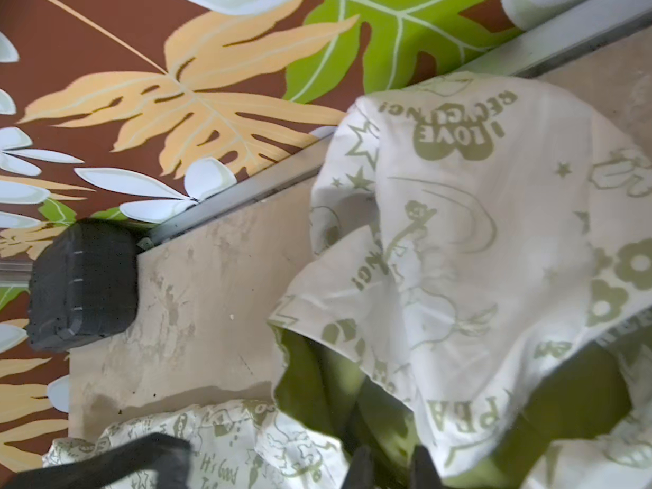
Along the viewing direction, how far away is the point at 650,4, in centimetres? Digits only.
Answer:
15.5
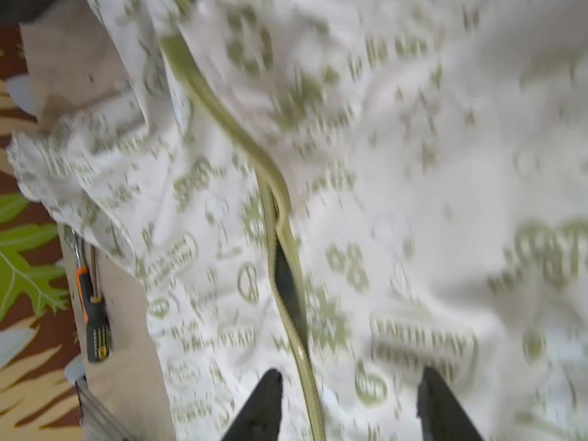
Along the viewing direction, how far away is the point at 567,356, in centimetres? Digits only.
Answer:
14.1
